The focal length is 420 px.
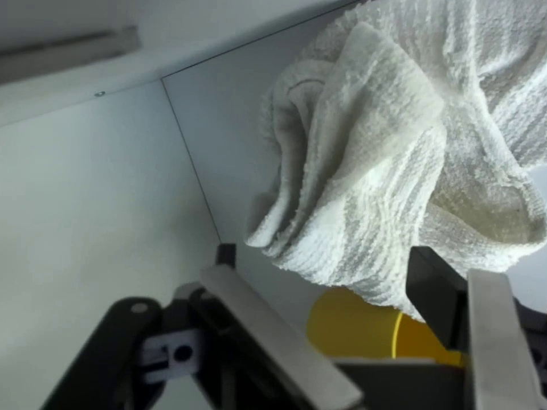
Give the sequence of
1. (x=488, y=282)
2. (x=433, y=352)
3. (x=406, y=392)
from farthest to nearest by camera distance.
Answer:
(x=433, y=352) → (x=488, y=282) → (x=406, y=392)

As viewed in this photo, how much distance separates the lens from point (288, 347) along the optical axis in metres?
0.089

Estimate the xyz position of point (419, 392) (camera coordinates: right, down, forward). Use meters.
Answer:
(0.029, 0.038, 0.087)

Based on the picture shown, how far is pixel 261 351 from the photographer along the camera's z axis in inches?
3.44

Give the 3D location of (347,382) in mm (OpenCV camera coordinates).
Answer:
(13, 32, 76)

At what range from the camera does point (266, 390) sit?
0.086 m

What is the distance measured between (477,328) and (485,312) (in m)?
0.015

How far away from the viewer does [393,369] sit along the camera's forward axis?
94 millimetres

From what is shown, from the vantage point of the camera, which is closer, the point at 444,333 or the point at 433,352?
the point at 444,333

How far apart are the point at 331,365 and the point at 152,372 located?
0.169 ft

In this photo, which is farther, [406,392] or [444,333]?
[444,333]

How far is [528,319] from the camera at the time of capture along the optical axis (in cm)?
12.2

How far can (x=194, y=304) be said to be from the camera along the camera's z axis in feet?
0.372

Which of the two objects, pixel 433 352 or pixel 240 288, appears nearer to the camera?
pixel 240 288

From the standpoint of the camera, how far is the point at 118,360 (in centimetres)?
8.7

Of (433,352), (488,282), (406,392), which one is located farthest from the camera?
(433,352)

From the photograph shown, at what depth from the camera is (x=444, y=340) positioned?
0.140m

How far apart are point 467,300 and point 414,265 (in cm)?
3.9

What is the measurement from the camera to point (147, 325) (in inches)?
3.96

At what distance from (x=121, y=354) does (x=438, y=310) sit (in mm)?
104

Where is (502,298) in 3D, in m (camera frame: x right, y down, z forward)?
(0.065, 0.027, 0.125)

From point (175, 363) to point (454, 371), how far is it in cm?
6.9

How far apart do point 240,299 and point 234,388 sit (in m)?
0.022
